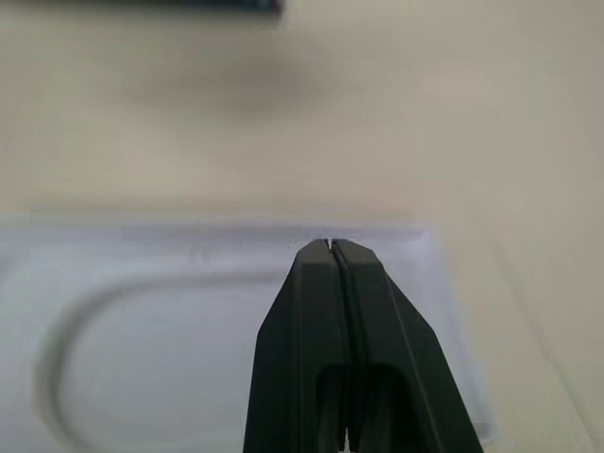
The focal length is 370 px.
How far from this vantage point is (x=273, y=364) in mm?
61

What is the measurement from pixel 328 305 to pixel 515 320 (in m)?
0.16

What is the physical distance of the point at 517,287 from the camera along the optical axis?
19.2 cm

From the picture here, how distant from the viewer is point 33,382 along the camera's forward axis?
0.374 ft

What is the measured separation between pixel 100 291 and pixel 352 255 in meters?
0.10

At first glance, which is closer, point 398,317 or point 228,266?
point 398,317

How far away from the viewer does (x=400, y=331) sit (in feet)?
0.21

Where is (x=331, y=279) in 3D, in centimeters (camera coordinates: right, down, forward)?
(0.7, 1.0, 7.3)

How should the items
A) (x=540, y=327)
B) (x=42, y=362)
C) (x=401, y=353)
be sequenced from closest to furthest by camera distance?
(x=401, y=353), (x=42, y=362), (x=540, y=327)

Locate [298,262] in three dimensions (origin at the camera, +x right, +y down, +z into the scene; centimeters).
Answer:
(0.0, 0.8, 7.9)

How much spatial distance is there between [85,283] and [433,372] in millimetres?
120

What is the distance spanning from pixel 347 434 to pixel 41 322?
0.11m

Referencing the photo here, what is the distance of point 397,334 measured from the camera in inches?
2.46

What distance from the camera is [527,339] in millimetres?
178

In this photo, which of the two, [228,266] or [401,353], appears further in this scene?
[228,266]

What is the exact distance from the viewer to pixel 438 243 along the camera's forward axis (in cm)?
18.9

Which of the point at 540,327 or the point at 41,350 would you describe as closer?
the point at 41,350

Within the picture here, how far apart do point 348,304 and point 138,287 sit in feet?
0.31

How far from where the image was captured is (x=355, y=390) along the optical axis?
61 millimetres

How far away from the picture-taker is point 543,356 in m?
0.18

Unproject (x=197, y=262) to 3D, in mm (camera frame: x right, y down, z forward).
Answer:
(-38, 14, 144)

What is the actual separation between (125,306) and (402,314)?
0.334 ft

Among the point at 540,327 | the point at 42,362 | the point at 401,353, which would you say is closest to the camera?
the point at 401,353
